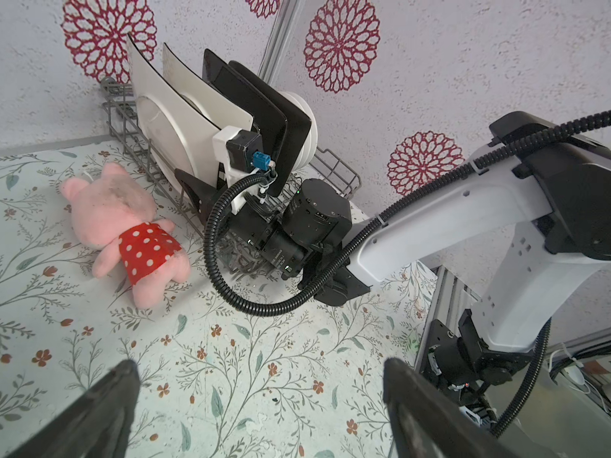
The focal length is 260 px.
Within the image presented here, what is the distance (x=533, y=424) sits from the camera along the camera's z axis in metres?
0.57

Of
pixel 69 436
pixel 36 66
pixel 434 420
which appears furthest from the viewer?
pixel 36 66

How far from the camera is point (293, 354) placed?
400mm

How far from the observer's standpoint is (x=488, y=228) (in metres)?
0.28

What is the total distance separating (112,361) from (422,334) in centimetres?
55.6

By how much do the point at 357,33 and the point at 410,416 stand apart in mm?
793

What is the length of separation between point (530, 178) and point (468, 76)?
488 millimetres

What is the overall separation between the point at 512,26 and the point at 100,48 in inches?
30.74

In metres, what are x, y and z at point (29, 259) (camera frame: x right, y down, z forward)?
(-0.364, 0.038, 0.282)

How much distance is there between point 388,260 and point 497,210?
10.9 cm

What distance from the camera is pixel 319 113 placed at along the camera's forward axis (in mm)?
800

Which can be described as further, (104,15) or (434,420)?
(104,15)

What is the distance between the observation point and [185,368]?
0.31 meters

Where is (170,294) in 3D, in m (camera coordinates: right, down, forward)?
(-0.203, 0.091, 0.356)

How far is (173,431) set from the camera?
0.27 meters

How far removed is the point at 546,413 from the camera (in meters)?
0.61

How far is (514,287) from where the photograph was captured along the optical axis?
35.7cm

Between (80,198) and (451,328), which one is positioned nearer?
(80,198)

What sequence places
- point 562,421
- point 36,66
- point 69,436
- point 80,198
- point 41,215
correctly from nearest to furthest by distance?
point 69,436, point 80,198, point 41,215, point 36,66, point 562,421

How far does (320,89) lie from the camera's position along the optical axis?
0.77 m

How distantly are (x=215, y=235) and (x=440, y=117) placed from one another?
25.07 inches

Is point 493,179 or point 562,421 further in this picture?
point 562,421

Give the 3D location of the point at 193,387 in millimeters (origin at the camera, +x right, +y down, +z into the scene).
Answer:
(-141, 186, 302)
